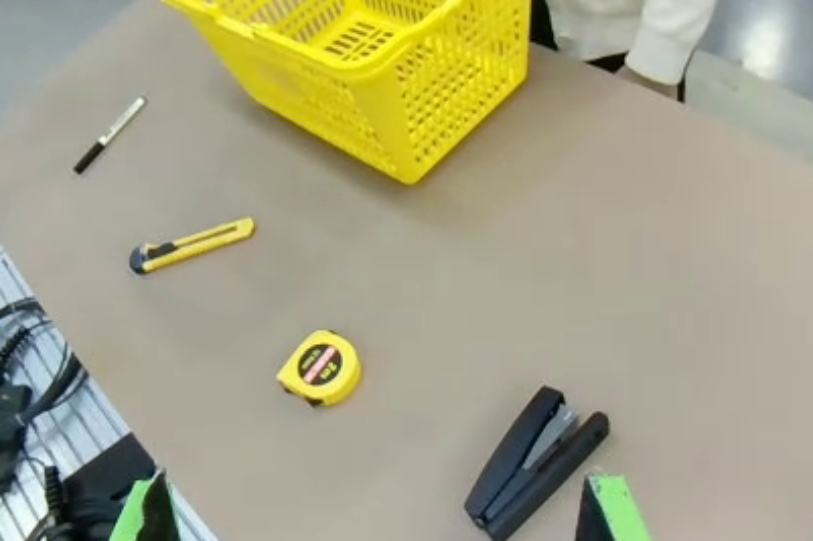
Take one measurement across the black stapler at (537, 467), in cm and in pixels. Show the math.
Physical size ≈ 5.3 cm
Endpoints: (505, 437), (558, 488)
Size in the image = √((558 - 505)² + (488 - 437)²) = 74 px
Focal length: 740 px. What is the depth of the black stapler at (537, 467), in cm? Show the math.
Distance = focal length × physical size / size in the image = 740 × 5.3 / 74 = 53.0 cm
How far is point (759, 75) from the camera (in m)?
1.86
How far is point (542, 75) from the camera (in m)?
0.76
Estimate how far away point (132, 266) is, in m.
0.76
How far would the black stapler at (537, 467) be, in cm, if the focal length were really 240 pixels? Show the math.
Distance = focal length × physical size / size in the image = 240 × 5.3 / 74 = 17.2 cm
